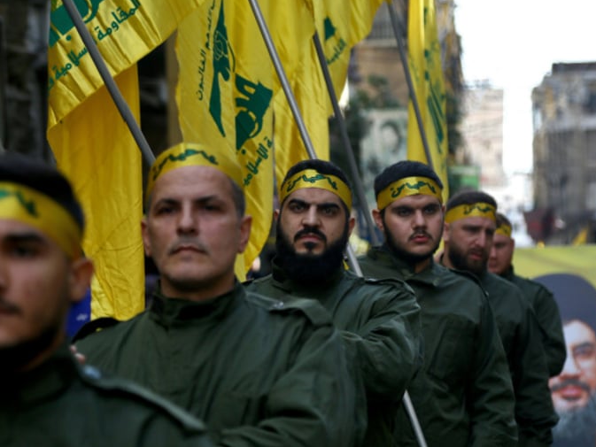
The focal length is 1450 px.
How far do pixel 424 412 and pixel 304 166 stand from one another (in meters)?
1.39

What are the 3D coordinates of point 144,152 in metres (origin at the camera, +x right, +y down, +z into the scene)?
(-0.58, -0.27, 5.53)

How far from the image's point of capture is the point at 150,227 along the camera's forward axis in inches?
150

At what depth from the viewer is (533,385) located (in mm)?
8037

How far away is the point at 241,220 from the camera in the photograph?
3.85m

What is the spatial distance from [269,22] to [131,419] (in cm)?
603

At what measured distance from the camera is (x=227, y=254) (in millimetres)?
3718

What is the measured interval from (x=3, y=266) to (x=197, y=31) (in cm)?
473

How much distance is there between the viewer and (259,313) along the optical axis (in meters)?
3.74

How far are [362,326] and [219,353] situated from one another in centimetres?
167

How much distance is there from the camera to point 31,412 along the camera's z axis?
261 centimetres

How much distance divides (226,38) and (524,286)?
3.33m

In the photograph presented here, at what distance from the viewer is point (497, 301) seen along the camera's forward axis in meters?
8.19

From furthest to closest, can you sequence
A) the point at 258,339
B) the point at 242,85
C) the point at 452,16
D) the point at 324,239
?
the point at 452,16 → the point at 242,85 → the point at 324,239 → the point at 258,339

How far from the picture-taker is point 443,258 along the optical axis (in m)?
9.23

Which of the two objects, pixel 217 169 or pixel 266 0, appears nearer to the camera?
pixel 217 169

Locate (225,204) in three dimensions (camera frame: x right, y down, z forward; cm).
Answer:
(-19, -5, 376)

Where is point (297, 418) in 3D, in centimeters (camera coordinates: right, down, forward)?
(0, 47, 350)

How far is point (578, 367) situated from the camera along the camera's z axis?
1340cm

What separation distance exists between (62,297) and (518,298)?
5.83m

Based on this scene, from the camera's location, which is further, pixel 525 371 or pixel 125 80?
pixel 525 371

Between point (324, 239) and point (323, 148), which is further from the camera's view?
point (323, 148)

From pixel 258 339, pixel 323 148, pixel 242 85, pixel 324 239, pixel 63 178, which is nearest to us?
pixel 63 178
